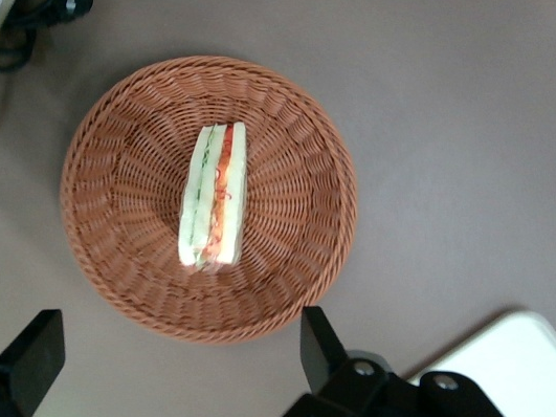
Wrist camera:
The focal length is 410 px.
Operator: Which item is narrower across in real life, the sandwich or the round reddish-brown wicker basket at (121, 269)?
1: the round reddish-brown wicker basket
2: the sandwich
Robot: 2: the sandwich
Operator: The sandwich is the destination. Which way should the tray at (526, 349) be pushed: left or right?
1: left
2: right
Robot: 1: left
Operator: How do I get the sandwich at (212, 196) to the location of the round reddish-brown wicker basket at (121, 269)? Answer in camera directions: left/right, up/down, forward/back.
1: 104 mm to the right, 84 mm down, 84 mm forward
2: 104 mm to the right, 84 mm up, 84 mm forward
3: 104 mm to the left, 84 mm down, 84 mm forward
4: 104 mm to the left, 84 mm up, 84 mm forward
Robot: 3: 104 mm to the left, 84 mm down, 84 mm forward
